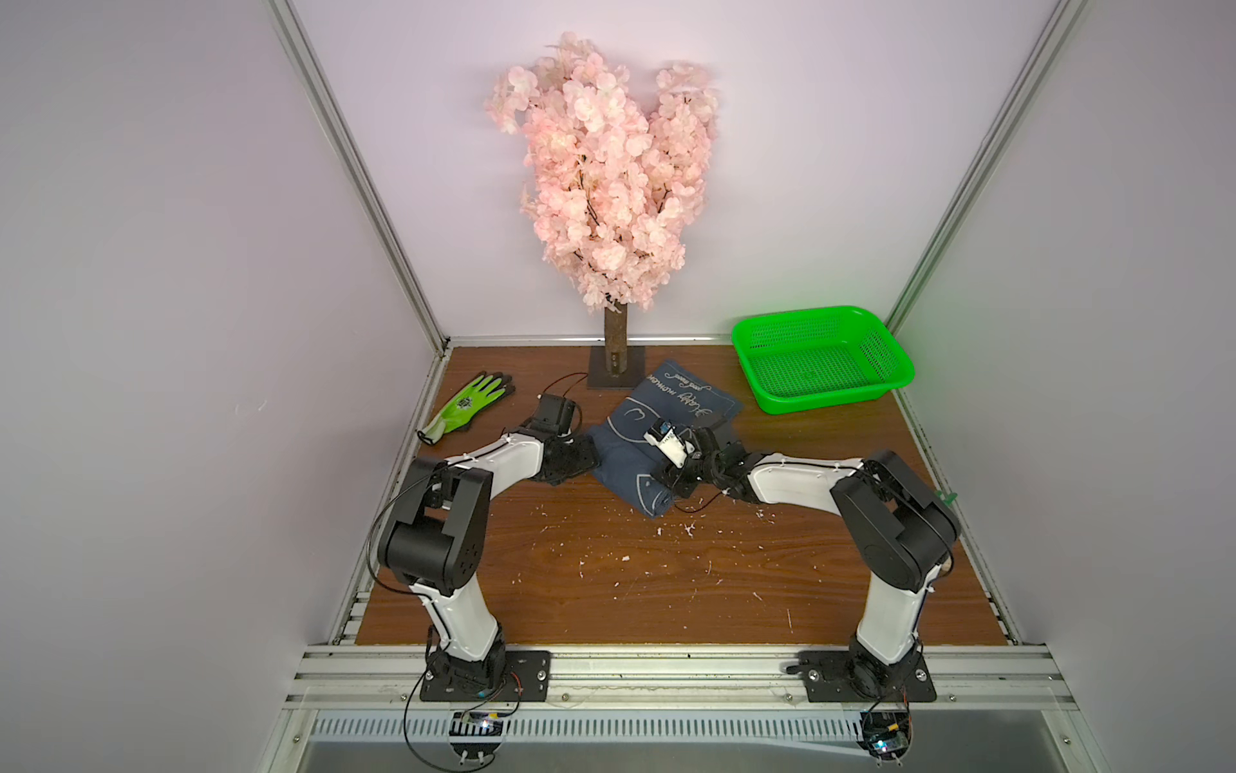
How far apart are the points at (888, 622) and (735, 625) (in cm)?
27.9
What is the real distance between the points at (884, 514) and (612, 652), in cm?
51.9
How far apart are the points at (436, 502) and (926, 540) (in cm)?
54.5
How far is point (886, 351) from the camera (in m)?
1.11
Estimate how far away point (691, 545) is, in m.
0.88
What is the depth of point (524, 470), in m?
0.67
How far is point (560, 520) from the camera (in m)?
0.92
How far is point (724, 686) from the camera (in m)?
0.74
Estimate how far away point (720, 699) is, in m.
0.74
